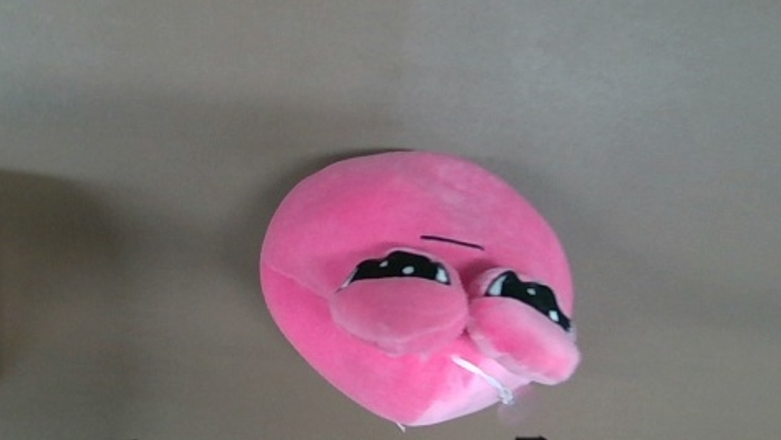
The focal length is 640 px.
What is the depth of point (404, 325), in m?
0.258
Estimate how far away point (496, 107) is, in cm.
43.2
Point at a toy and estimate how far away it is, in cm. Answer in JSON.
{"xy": [416, 277], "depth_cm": 27.6}
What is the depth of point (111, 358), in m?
0.484
